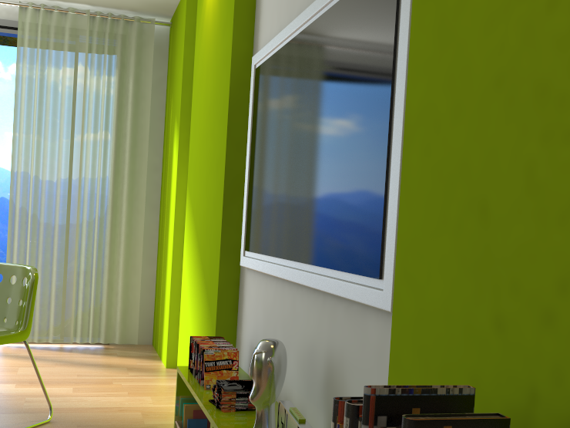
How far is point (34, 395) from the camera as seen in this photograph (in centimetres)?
375

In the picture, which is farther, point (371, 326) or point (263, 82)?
point (263, 82)

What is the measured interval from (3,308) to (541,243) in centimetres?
299

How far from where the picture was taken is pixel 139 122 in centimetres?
538

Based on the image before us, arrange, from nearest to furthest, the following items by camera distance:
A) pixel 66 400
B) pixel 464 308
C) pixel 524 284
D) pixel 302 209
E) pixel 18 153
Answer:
pixel 524 284 → pixel 464 308 → pixel 302 209 → pixel 66 400 → pixel 18 153

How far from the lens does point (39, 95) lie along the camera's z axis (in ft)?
16.9

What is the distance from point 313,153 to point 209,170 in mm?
1423

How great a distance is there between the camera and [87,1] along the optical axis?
16.9 feet

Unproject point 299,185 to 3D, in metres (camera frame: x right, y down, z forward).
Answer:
(0.05, -0.10, 2.32)

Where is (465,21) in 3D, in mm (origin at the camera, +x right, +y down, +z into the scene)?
(320, -341, 1244)

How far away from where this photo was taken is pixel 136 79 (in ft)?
17.6

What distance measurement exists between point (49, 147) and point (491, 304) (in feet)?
15.2

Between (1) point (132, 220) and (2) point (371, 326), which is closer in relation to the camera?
(2) point (371, 326)

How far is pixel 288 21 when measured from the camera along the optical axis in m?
2.68

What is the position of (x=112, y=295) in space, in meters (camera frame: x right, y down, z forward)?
(-1.36, 0.64, 5.32)

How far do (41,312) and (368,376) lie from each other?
13.0ft

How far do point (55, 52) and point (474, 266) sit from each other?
470 cm

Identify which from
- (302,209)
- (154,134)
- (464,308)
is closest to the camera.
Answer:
(464,308)

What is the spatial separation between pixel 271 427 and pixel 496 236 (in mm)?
1227

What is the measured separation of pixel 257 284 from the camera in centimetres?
288

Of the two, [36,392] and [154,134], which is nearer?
[36,392]

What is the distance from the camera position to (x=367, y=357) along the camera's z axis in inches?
70.1

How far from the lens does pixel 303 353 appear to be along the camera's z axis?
2266 millimetres
